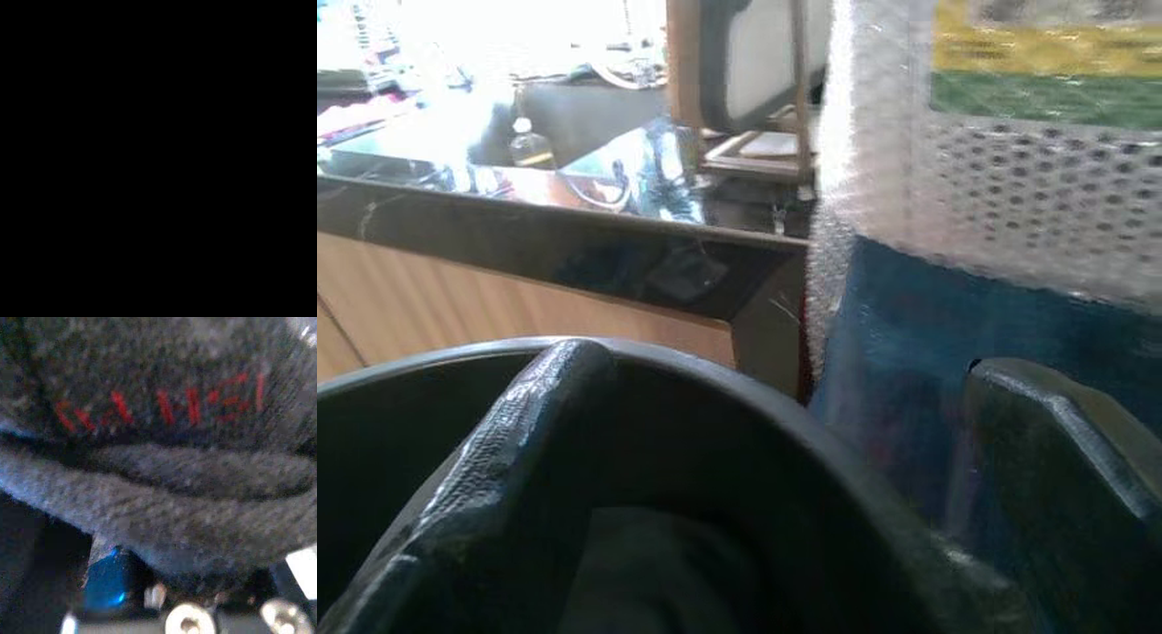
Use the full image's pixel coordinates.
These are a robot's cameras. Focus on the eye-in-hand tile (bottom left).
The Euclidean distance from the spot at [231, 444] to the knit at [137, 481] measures 2 centimeters.
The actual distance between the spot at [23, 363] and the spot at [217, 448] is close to 4 centimeters.
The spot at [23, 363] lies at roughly 5 centimeters from the camera.
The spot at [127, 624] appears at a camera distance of 5 centimeters.
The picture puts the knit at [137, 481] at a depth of 5 centimeters.
